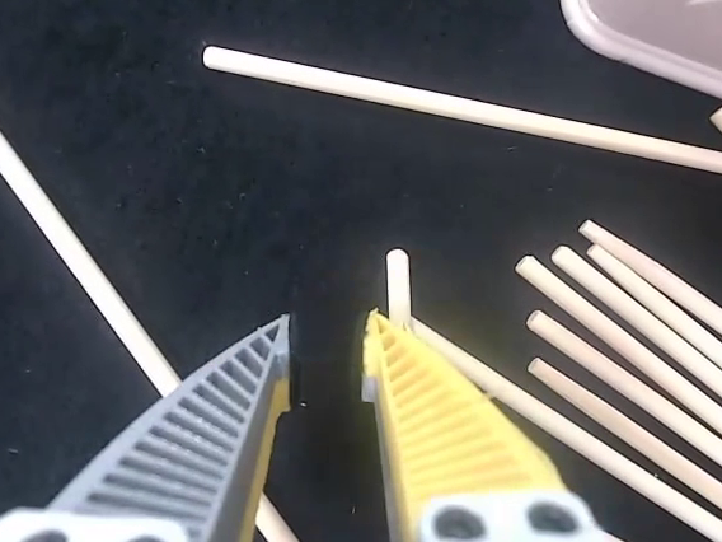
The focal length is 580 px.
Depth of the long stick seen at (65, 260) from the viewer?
15.2 cm

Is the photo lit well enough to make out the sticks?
Yes, the lighting is bright enough that the pale sticks stand out clearly from the dark surface.

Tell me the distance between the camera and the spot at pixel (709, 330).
16.1 cm

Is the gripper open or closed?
It is open

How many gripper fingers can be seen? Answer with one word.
Two

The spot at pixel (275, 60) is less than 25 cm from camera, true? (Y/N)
Y

